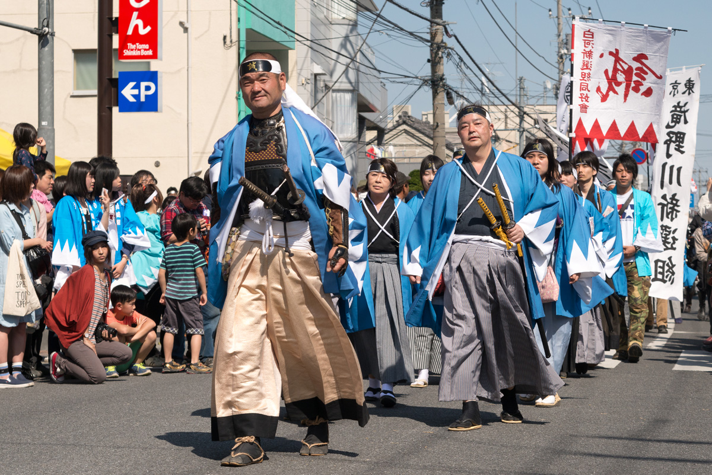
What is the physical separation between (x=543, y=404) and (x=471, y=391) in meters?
1.23

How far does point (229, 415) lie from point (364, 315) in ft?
7.06

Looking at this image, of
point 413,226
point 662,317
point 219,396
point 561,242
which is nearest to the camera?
point 219,396

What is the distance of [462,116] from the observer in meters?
5.83

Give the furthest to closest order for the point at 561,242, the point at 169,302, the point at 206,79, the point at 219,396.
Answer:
the point at 206,79, the point at 169,302, the point at 561,242, the point at 219,396

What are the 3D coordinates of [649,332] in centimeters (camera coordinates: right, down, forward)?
(456, 148, 1346)

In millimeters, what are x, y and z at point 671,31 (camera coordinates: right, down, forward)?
(4310, -2822, 11859)

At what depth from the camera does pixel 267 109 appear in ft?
15.3

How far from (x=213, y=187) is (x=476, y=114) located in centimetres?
194

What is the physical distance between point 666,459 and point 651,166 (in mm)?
9281

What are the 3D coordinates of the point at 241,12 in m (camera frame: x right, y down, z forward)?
(-2.97, -5.83, 22.45)

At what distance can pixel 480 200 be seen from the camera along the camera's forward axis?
5.56m

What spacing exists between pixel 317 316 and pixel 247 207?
70 centimetres

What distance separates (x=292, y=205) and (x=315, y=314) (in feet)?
1.92

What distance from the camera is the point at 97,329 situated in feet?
26.3

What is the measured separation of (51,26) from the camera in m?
11.4

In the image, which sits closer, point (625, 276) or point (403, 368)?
point (403, 368)

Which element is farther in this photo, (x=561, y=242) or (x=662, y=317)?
(x=662, y=317)

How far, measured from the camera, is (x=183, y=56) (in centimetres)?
2244

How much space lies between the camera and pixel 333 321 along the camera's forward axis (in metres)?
4.56

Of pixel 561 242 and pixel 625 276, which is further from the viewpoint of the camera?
pixel 625 276

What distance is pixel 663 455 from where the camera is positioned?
185 inches

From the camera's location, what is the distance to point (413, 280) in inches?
233
